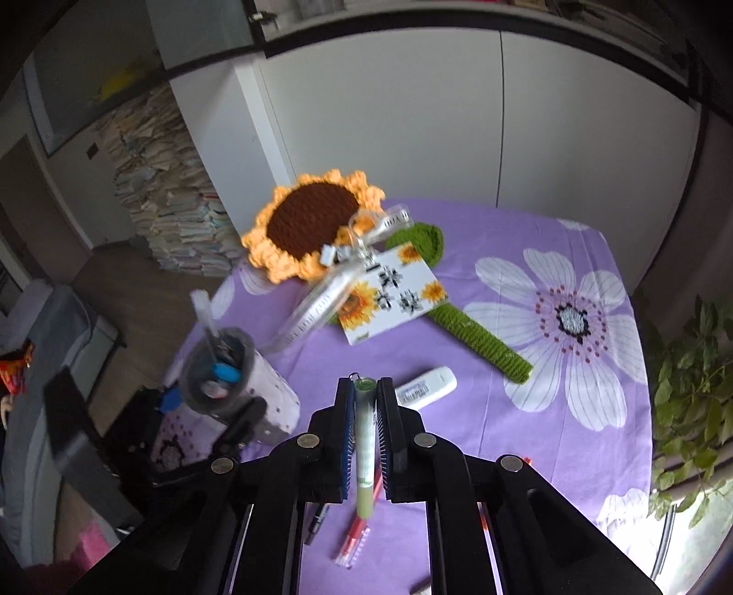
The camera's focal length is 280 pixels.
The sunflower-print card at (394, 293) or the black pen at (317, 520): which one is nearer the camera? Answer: The nearer to the camera, of the sunflower-print card at (394, 293) and the black pen at (317, 520), is the black pen.
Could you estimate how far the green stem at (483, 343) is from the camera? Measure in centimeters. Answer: The green stem at (483, 343) has a depth from the camera of 24.5cm.
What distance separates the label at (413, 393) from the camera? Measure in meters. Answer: The label at (413, 393) is at a depth of 0.231m.
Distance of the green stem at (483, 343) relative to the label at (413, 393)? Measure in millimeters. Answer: A string stretched from the label at (413, 393) to the green stem at (483, 343) would measure 80mm.
